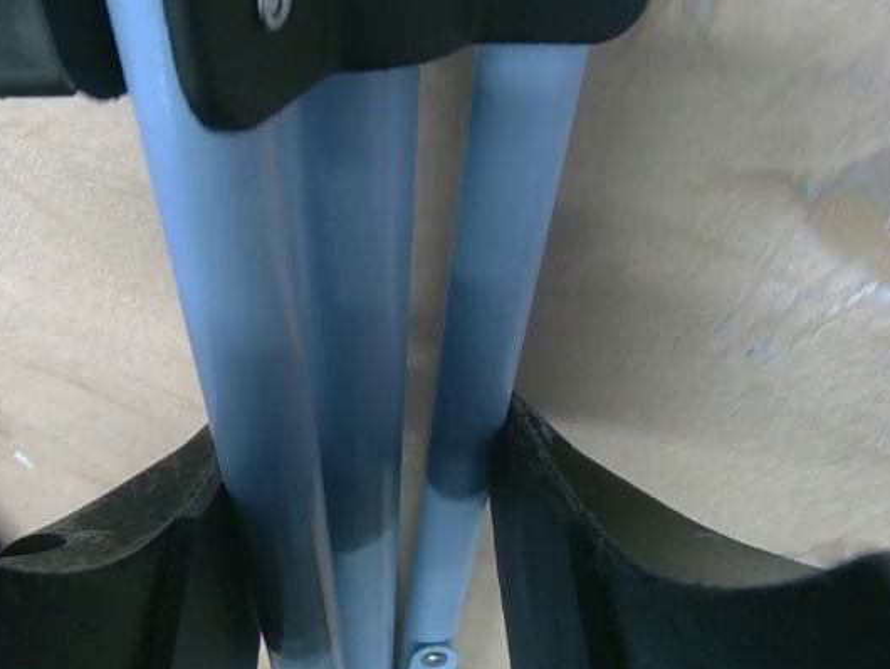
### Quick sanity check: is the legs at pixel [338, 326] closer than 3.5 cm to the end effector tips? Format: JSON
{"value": false}

